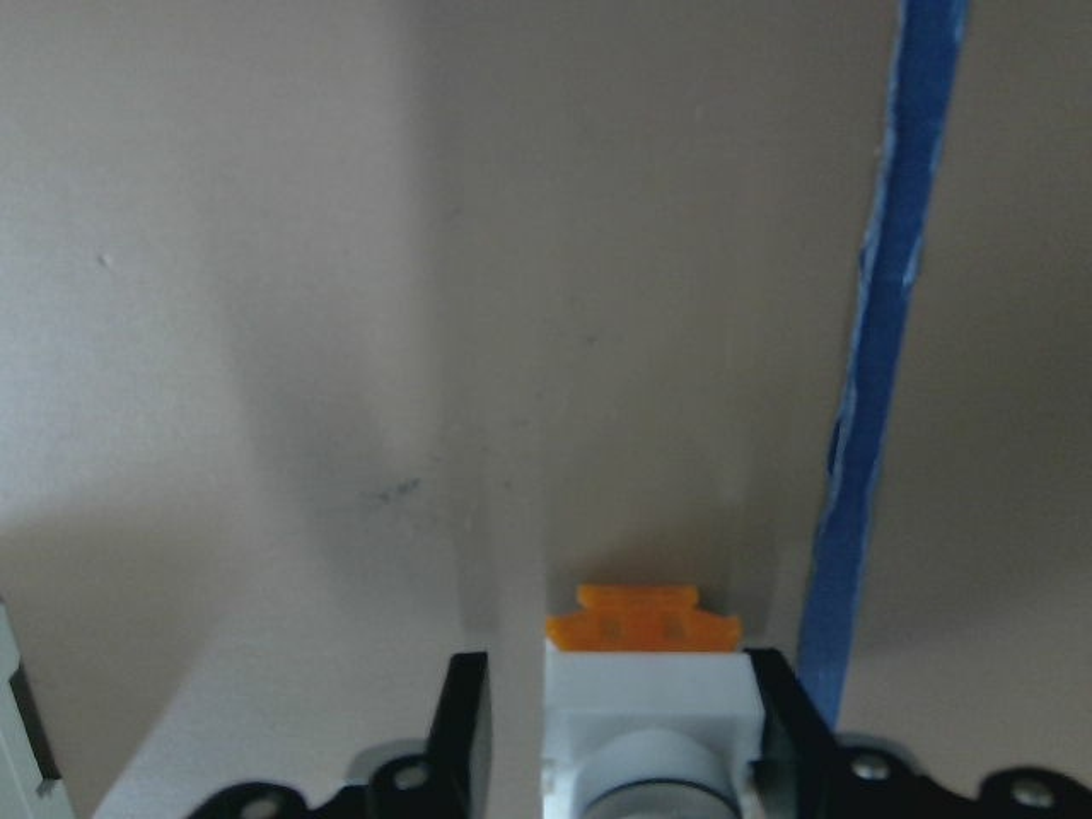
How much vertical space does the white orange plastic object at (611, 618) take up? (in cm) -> 1.6 centimeters.
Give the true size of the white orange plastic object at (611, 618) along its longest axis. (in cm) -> 3.7 centimeters.
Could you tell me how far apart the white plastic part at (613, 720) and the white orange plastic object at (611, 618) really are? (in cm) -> 2.6 centimeters.
